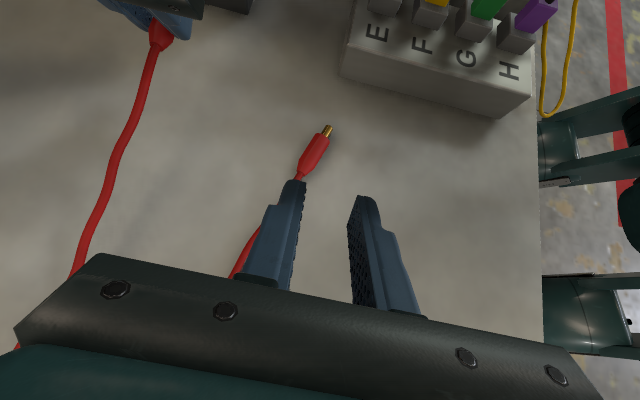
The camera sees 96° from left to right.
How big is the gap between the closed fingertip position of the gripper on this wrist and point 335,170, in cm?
12.4

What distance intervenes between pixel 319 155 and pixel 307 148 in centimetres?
1.2

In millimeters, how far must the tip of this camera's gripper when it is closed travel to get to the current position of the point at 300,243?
105

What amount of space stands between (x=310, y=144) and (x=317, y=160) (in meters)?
0.02

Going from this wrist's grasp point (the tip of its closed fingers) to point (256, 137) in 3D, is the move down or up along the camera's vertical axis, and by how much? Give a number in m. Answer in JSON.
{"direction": "up", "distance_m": 0.060}

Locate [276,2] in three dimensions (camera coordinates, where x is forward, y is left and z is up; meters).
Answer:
(0.315, 0.047, 0.214)

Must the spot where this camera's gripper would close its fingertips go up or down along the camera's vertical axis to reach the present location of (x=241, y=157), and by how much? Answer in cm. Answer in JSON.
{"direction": "up", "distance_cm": 4.1}

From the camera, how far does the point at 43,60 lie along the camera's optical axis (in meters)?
0.26

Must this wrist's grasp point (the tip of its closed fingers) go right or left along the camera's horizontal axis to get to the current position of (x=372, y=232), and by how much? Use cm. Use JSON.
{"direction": "right", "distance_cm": 1.8}

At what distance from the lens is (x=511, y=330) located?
0.841 feet

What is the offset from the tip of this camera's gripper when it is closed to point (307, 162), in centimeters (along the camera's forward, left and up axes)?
(10.1, 1.5, 3.5)

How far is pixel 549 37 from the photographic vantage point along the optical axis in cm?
152.4

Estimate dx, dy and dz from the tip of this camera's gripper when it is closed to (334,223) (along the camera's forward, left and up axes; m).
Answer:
(0.106, -0.009, -0.019)

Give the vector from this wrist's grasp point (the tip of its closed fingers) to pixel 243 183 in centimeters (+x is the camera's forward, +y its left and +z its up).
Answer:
(10.3, 7.1, 1.7)

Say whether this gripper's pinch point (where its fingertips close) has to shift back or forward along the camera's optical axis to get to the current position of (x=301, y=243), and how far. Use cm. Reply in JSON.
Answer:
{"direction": "forward", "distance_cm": 9.7}

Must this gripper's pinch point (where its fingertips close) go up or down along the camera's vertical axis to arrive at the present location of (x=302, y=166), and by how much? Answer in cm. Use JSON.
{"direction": "up", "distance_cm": 3.2}

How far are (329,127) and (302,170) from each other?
0.05 m

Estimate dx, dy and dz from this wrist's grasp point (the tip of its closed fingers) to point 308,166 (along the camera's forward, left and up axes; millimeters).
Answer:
(102, 14, 32)

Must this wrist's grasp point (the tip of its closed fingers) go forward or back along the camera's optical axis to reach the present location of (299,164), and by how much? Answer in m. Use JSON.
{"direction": "forward", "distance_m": 0.103}

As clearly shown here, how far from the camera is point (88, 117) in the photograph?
25.1 centimetres
